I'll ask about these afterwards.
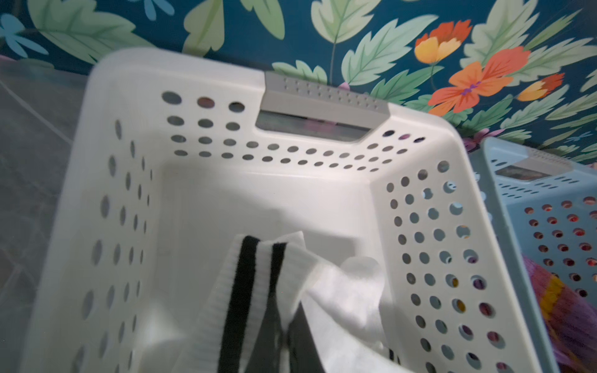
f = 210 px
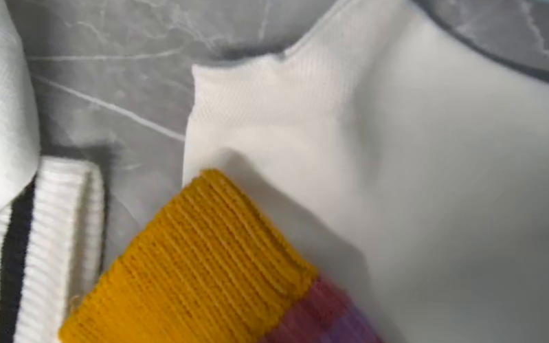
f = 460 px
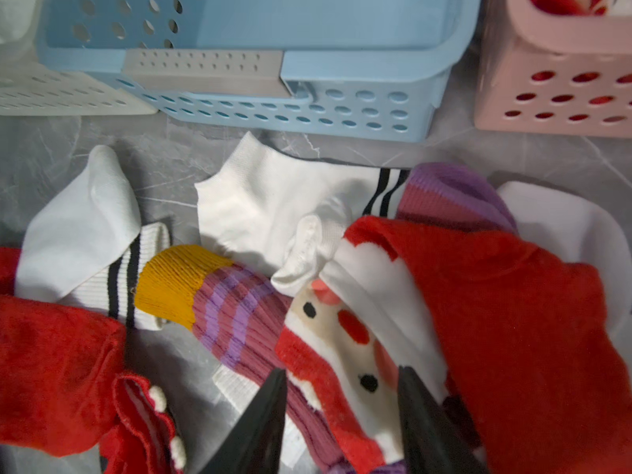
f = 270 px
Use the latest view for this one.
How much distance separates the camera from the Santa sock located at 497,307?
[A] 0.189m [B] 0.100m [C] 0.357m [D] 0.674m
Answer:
B
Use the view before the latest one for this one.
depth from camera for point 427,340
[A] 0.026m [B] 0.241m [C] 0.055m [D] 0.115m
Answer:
D
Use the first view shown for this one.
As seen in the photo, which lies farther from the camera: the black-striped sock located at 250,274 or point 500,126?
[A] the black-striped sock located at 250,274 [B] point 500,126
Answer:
B
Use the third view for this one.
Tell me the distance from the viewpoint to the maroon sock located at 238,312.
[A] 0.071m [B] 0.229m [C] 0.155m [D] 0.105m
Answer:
C
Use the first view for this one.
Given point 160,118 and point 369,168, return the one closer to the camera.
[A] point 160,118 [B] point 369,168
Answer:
A
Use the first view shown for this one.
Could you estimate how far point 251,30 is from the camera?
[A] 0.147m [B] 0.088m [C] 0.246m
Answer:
A
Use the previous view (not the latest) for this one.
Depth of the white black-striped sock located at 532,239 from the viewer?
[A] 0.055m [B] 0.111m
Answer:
B
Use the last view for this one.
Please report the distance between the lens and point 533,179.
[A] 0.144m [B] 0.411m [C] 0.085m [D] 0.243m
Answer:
A
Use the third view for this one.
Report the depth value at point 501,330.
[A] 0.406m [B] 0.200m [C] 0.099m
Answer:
C
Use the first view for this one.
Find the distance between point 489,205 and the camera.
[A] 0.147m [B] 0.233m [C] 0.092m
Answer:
A
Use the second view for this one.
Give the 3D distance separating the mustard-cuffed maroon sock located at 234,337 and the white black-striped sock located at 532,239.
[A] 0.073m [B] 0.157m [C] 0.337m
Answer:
A
